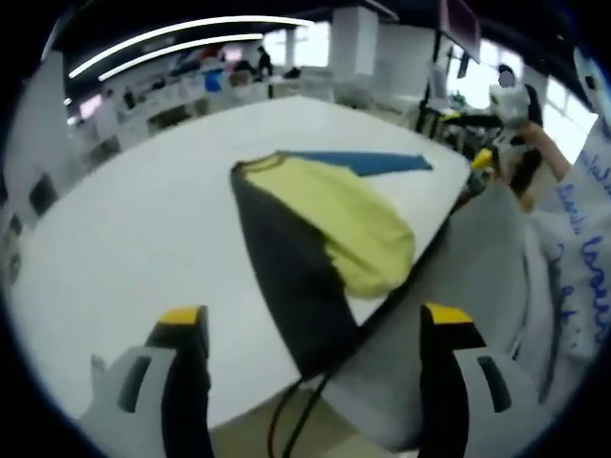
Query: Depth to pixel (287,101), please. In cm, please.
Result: 108.5
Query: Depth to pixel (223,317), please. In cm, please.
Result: 22.3
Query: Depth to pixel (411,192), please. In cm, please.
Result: 43.8
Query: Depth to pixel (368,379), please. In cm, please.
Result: 17.7
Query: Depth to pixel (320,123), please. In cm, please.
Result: 75.9
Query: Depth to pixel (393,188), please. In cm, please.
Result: 44.4
